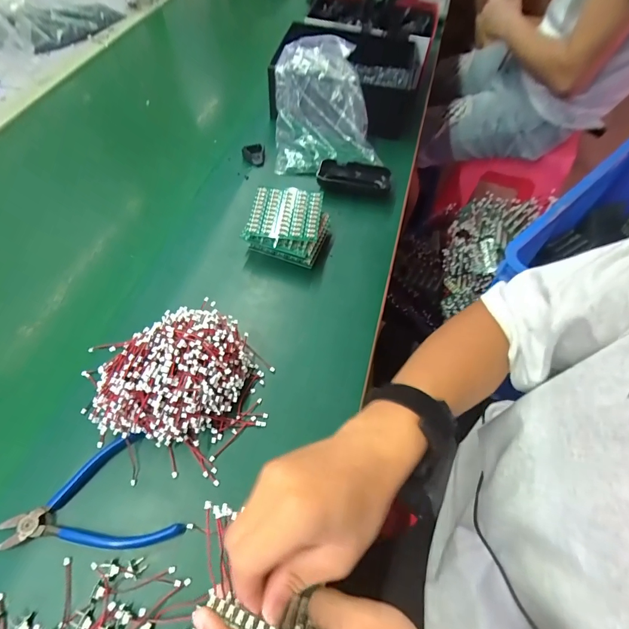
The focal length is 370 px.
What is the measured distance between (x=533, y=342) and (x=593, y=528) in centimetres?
14.2

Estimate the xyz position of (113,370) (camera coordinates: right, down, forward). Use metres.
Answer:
(-0.198, 0.055, 0.365)

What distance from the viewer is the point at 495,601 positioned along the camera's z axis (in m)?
0.372

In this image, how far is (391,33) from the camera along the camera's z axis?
28.21 inches

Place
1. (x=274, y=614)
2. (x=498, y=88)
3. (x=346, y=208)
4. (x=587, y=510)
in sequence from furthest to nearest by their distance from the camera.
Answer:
(x=498, y=88) → (x=346, y=208) → (x=587, y=510) → (x=274, y=614)

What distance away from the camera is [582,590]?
0.813 feet

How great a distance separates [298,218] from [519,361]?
29.6 cm

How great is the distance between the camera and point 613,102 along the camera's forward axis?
101.8 cm

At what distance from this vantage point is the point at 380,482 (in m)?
0.233

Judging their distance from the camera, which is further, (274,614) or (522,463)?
(522,463)

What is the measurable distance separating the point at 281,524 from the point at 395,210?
0.474 m

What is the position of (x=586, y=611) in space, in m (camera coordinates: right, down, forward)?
(0.178, 0.195, 0.243)

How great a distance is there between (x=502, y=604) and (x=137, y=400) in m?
0.401

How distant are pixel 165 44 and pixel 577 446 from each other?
4.240 ft

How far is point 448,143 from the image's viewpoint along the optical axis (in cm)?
106.6

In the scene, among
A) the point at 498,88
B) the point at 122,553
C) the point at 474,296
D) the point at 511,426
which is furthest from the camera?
the point at 498,88

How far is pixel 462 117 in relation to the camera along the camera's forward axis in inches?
42.79

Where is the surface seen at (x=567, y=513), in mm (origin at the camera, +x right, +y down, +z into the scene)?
(179, 142, 263)

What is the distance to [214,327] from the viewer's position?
0.369 metres

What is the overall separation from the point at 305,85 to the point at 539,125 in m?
0.850

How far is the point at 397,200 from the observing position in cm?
56.0

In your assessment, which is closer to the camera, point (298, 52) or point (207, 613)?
point (207, 613)

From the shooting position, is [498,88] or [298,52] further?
[498,88]
